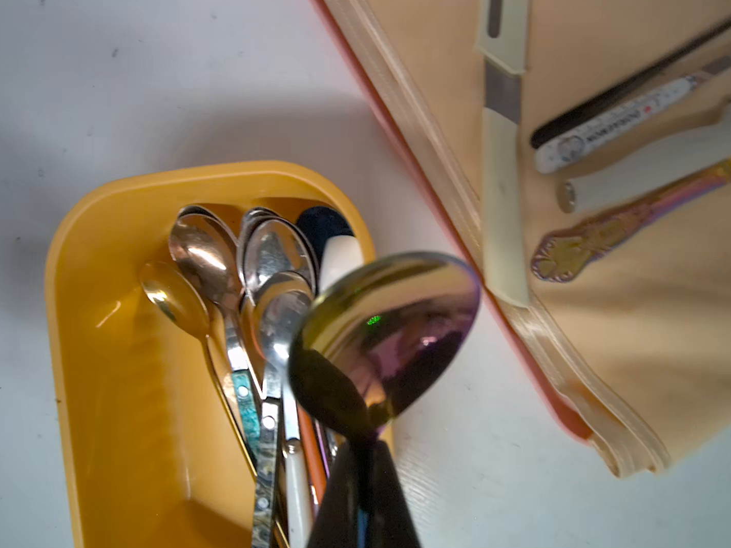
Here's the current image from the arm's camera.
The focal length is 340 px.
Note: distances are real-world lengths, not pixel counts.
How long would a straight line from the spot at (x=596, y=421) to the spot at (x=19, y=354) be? They're about 36.9 cm apart.
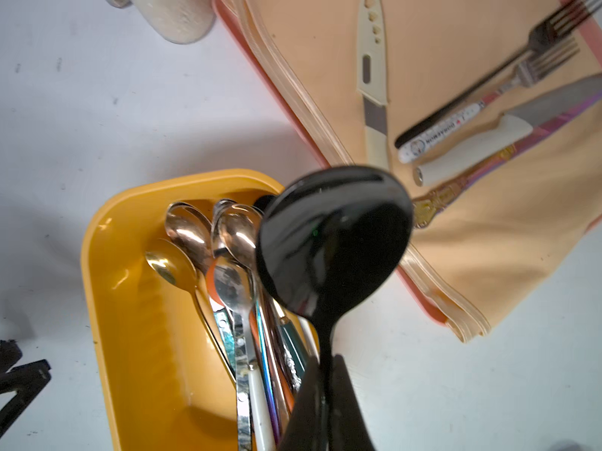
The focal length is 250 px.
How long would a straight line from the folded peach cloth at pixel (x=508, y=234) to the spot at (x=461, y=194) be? They're about 5.2 cm apart.
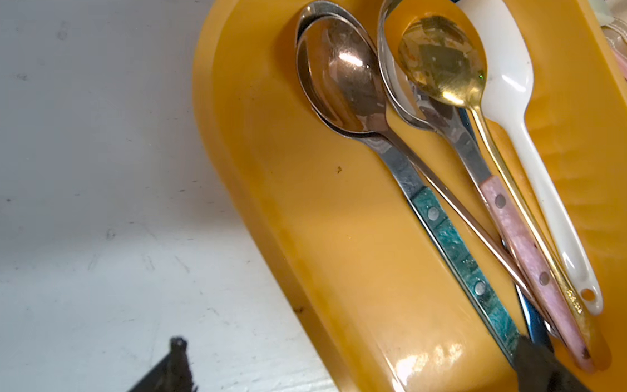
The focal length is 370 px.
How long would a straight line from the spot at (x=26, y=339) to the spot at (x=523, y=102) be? They're about 24.1 cm apart.
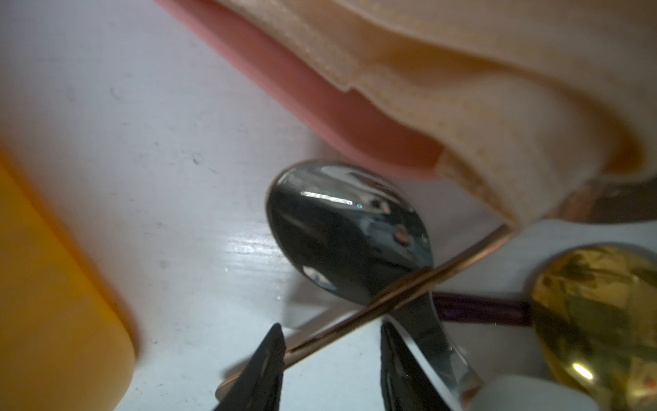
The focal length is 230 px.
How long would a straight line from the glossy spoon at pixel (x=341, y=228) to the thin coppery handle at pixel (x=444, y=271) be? They're about 3.8 cm apart.
